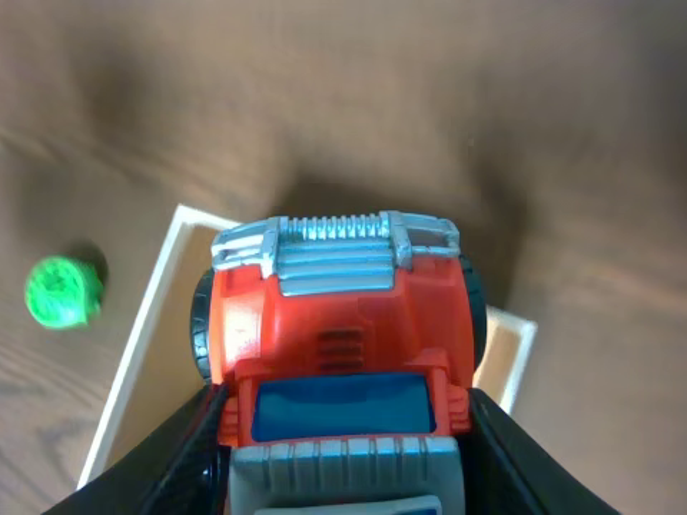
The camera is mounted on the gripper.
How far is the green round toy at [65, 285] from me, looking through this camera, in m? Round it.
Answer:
The camera sees the green round toy at [65, 285] at a depth of 0.34 m.
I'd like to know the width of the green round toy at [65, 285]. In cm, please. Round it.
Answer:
To fit around the green round toy at [65, 285], the fingers should spread 5 cm.
